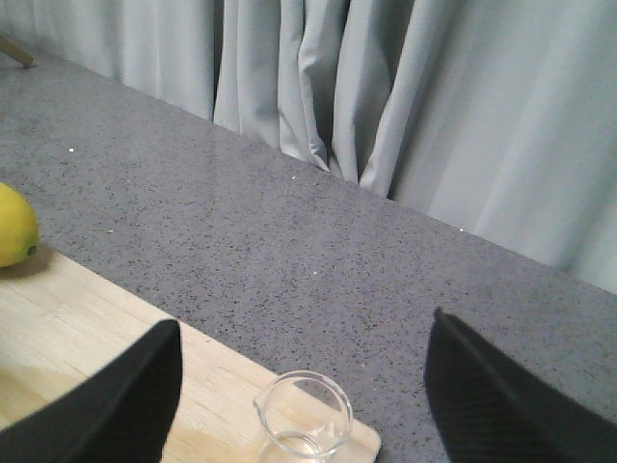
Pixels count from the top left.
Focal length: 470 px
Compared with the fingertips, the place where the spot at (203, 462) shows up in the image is lower.
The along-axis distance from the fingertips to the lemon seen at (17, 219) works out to 233 millimeters.
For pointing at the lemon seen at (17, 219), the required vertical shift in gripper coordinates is down.
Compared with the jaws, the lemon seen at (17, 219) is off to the left.
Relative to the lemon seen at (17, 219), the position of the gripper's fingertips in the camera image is lower.
